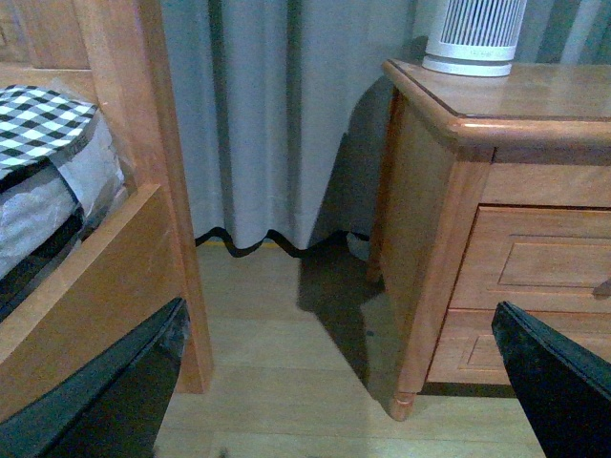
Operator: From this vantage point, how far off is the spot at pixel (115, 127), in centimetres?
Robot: 40.1 centimetres.
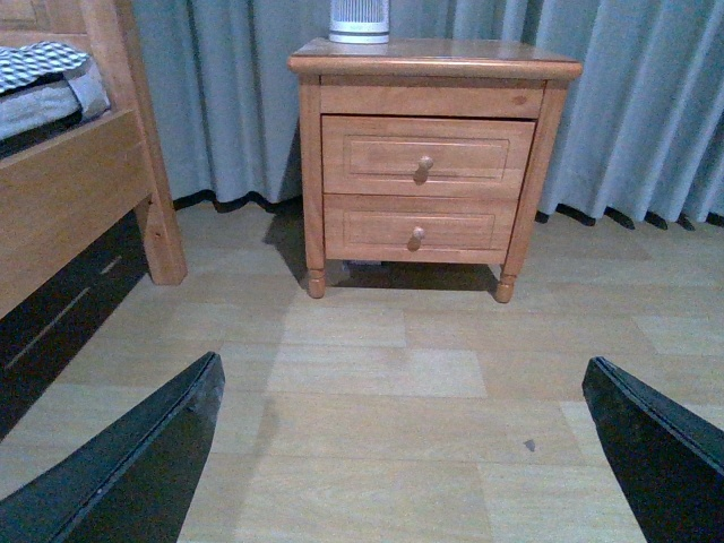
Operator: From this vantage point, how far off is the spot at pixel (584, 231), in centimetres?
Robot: 130.7 centimetres.
